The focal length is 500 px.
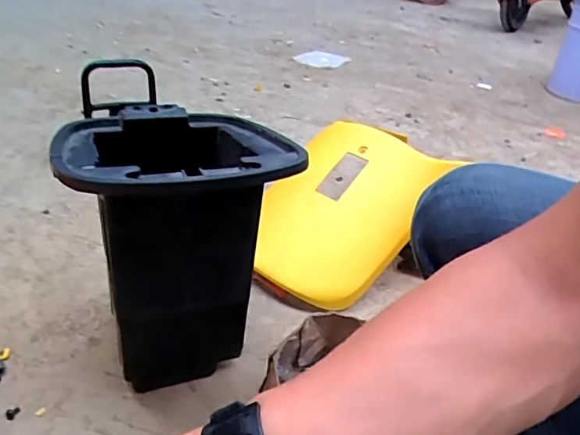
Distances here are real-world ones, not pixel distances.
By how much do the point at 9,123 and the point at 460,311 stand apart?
136.9 cm

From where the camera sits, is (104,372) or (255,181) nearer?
(255,181)

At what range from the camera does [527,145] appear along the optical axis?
1600mm

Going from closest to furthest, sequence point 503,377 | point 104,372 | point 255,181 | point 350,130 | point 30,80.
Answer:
point 503,377, point 255,181, point 104,372, point 350,130, point 30,80

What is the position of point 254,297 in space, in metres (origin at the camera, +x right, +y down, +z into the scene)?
(-0.060, 0.136, 0.859)

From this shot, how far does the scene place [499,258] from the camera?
280 millimetres

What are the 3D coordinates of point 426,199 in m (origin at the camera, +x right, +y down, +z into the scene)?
(0.110, -0.014, 0.405)

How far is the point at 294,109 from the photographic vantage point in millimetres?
1604

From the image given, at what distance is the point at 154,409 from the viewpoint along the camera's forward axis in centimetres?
65.7

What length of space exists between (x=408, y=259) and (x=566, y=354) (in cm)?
69.8

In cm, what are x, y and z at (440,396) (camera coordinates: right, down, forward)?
(7.8, 9.2, 26.1)

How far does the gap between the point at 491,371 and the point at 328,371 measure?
0.086 m

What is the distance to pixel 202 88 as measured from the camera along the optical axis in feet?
5.608

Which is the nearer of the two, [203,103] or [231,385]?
[231,385]

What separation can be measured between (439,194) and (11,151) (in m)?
1.106

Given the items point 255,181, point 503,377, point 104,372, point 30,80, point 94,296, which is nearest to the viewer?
point 503,377

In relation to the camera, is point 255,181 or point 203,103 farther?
point 203,103

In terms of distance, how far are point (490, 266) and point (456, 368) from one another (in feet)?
0.197

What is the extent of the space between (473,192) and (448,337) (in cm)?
15.1

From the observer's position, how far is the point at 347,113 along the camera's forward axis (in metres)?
1.717

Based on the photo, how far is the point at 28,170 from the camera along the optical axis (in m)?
1.114

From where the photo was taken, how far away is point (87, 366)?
0.705m

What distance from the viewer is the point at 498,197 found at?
14.60 inches
